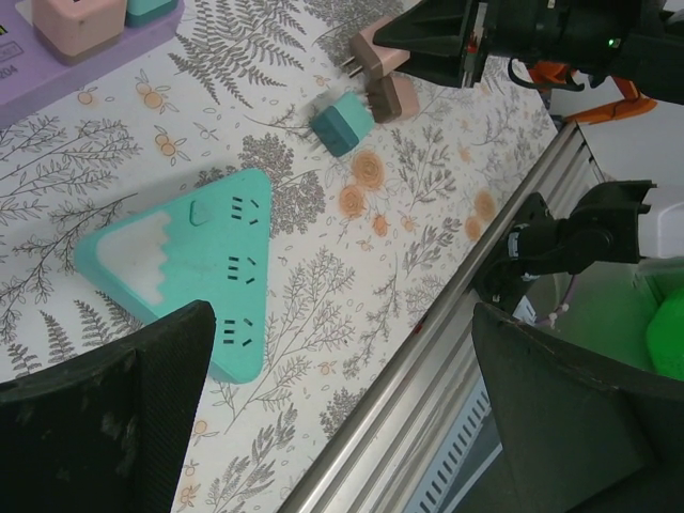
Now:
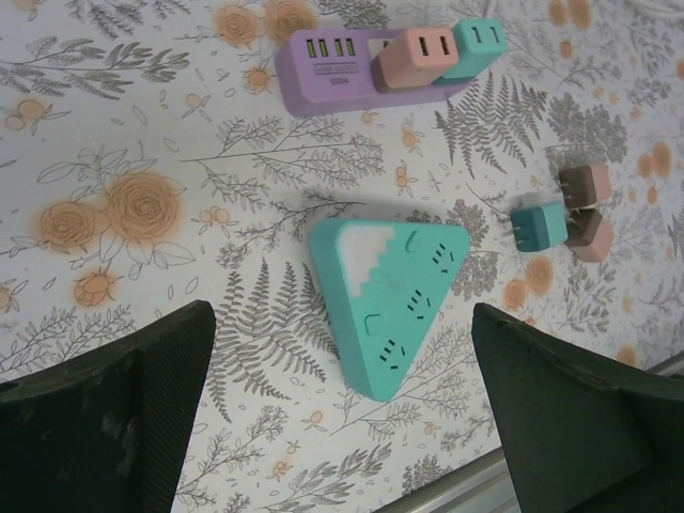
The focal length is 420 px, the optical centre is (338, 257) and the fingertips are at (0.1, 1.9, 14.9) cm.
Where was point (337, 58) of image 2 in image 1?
out of view
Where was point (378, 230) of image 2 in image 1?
[147, 222]
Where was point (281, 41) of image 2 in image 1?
out of view
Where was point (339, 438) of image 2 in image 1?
[236, 431]
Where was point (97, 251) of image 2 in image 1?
out of view
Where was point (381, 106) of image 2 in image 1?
[96, 76]
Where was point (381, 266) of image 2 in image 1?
[171, 257]
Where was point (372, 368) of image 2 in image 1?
[220, 357]
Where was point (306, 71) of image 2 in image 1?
out of view
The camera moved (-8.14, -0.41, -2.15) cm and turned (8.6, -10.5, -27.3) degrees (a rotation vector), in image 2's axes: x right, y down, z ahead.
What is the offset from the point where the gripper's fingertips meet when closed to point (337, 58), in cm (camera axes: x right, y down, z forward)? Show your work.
In image 1: out of view, so can't triangulate
Depth by eye ≈ 28.9 cm
Right of the camera = (x - centre x) · depth / focal length = (337 - 338) · 28.9 / 420 = -0.1 cm
Down from the camera = (y - centre y) · depth / focal length = (58 - 257) · 28.9 / 420 = -13.7 cm
From the fingertips = (right, down, depth) - fingertips = (-0.1, -13.7, 28.9) - (0.1, 1.9, 14.9) = (-0.2, -15.6, 14.0) cm
Is that point where the fingertips would close? no
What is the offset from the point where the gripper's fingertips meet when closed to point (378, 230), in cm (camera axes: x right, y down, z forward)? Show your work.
In image 1: (147, 222)
Lens distortion: small
Corrected for the turn = (147, 222) rotated by (-8.6, 10.5, 27.3) degrees = (253, 223)
Parallax in x = 253 - 378 = -125 px
Pixels from centre = 253 - 338 = -85 px
Depth = (focal length · move right - pixels from centre · move ahead) / parallax = (420 · (-8.14) - (-85) · (-2.15)) / (-125) = (-3418.8 - 182.75) / (-125) = -3601.55 / (-125) = 28.8 cm
Right of the camera = (x - centre x) · depth / focal length = (378 - 338) · 28.8 / 420 = 2.7 cm
Down from the camera = (y - centre y) · depth / focal length = (230 - 257) · 28.8 / 420 = -1.9 cm
From the fingertips = (right, down, depth) - fingertips = (2.7, -1.9, 28.8) - (0.1, 1.9, 14.9) = (2.6, -3.8, 13.9) cm
Is that point where the fingertips would close? no
